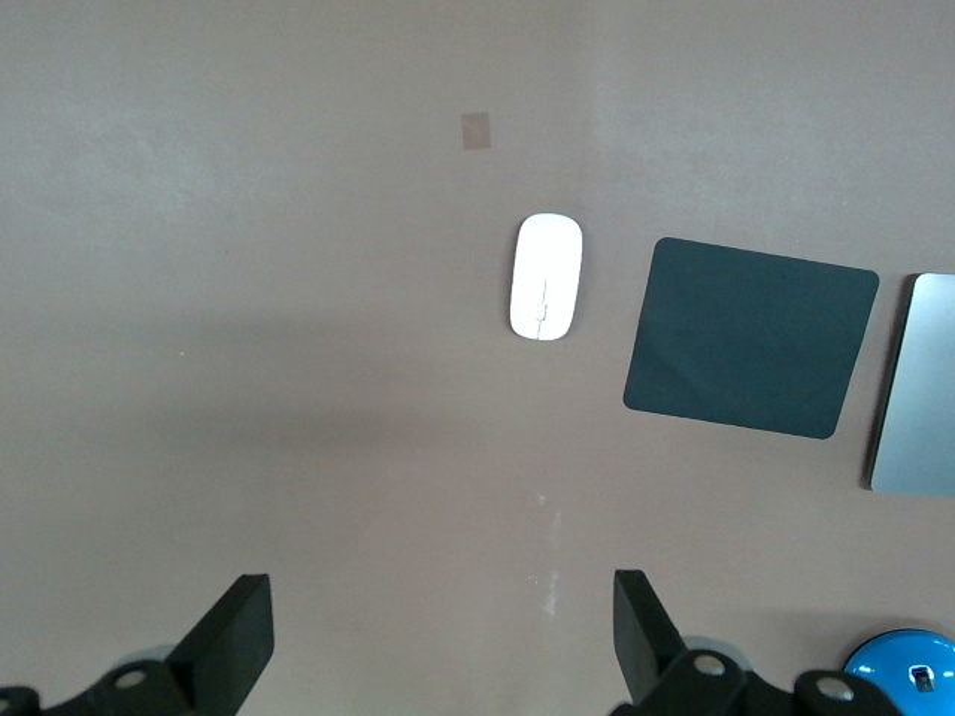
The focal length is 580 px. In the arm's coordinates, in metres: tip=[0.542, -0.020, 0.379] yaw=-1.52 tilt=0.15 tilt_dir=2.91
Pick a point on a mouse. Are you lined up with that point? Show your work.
Mouse: at (545, 278)
Where the gripper would land: (487, 335)
Error right in the picture ≈ 0.053 m
Error up in the picture ≈ 0.054 m
Picture right, in the arm's axes = (cos(yaw), sin(yaw)) = (cos(-1.52), sin(-1.52)) = (0.051, -0.999)
Picture up, in the arm's axes = (-sin(yaw), cos(yaw)) = (0.999, 0.051)
Move = error right · picture right + error up · picture up = 0.053 · (0.051, -0.999) + 0.054 · (0.999, 0.051) = (0.057, -0.050) m
Target = tip + move = (0.542, -0.020) + (0.057, -0.050) = (0.599, -0.070) m
Length of the move = √(0.057² + (-0.050)²) = 0.076 m
Lined up (within 0.02 m)? 0.076 ≥ 0.02, so no
